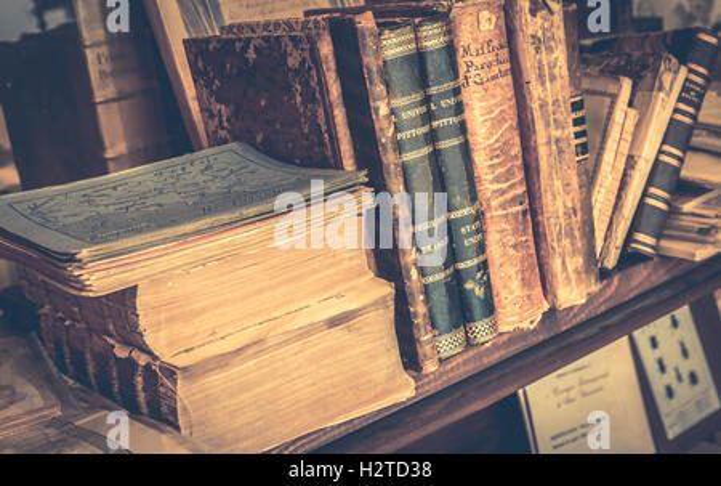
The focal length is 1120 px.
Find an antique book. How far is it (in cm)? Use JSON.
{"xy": [252, 374], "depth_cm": 66.3}
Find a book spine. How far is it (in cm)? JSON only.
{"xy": [386, 175], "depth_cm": 69.7}
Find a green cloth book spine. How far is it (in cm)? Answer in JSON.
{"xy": [422, 178], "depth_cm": 71.3}
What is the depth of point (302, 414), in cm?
68.7
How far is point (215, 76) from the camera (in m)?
0.788
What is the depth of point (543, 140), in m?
0.755
